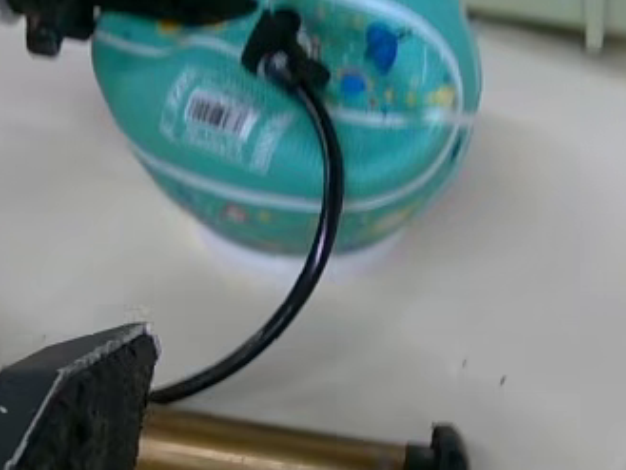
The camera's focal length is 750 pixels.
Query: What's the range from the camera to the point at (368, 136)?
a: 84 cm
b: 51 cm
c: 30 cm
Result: c
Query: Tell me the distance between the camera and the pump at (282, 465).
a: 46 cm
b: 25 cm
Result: b
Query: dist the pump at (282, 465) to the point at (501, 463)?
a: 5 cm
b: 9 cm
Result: b
